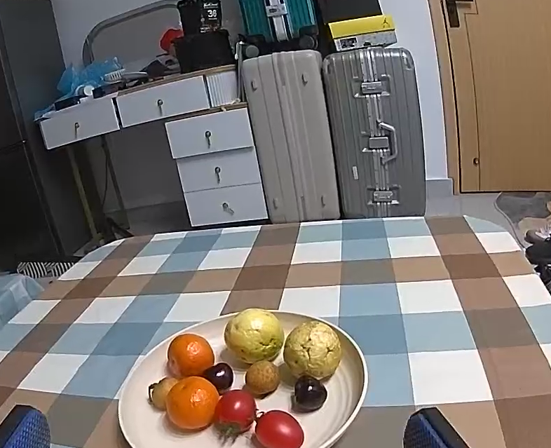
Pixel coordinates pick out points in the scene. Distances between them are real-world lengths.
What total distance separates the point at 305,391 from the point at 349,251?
0.296m

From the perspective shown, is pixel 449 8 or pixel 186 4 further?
pixel 449 8

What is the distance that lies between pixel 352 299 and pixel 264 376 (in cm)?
17.4

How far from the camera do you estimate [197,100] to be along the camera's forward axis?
5.561 ft

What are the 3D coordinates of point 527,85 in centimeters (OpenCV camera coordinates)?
(132.7, -77.1, 190.8)

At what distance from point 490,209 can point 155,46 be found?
6.054 feet

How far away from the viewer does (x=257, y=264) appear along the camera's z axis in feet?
1.886

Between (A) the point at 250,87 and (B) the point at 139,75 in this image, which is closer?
(A) the point at 250,87

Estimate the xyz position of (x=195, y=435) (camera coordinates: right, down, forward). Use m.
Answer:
(-0.059, 0.160, 0.295)

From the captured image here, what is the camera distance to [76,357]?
16.49 inches

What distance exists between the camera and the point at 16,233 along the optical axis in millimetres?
2026

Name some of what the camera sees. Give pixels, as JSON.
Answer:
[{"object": "cream plate", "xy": [348, 399]}]

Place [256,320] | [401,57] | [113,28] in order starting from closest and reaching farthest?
[256,320] < [401,57] < [113,28]

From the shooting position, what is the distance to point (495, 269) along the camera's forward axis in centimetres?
47.6

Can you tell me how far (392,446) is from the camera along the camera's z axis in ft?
0.871

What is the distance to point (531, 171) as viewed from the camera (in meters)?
2.068

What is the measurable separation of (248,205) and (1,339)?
139.4cm

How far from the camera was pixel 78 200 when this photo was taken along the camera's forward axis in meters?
2.136
